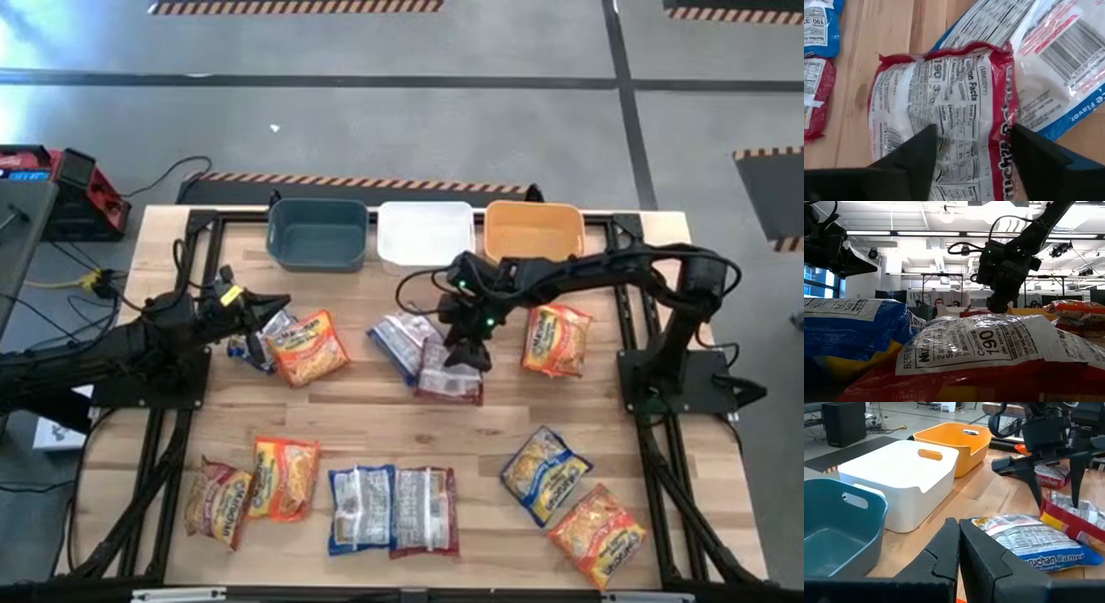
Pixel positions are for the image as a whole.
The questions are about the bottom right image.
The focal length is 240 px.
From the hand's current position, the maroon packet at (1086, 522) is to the right.
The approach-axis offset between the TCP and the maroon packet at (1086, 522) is 0.18 m.
